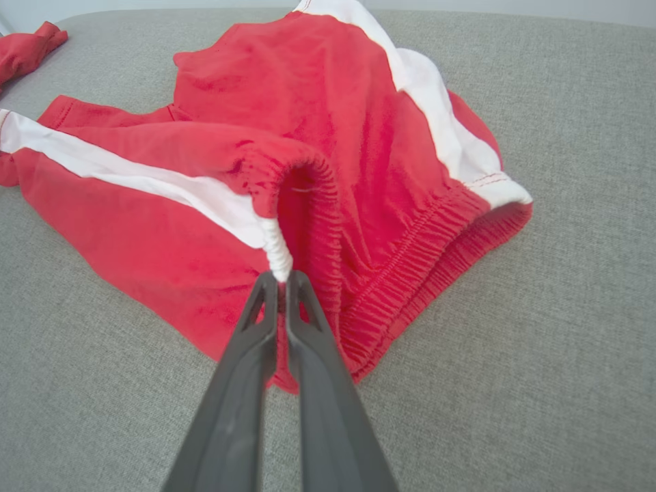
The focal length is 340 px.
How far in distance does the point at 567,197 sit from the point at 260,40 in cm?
21.0

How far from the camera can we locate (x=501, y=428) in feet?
0.416

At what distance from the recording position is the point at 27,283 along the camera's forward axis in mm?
189

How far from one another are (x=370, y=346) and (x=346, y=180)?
0.244 ft

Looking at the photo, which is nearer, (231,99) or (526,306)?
(526,306)

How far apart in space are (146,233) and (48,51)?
1.197 feet

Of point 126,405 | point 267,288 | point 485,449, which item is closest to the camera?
point 267,288

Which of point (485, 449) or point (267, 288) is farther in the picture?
point (485, 449)

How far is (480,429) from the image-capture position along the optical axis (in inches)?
5.02

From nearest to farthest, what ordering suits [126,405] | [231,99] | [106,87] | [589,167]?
[126,405] < [589,167] < [231,99] < [106,87]

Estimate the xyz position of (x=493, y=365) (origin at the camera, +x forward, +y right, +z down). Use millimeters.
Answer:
(136, 64, 46)

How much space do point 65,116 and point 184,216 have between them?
0.164 meters

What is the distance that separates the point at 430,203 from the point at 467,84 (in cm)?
11.6

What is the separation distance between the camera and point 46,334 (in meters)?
0.173

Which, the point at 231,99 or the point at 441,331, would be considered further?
the point at 231,99

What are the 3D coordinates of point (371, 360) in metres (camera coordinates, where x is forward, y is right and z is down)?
(0.138, 0.017, 0.046)

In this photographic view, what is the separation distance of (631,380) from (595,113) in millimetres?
141

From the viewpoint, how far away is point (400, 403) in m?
0.134

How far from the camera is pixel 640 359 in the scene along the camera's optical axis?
0.131 metres

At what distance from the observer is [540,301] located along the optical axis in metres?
0.144

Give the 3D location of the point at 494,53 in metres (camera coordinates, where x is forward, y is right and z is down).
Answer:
(0.233, 0.111, -0.129)

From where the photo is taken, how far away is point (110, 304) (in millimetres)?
172

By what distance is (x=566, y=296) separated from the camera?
0.144 meters
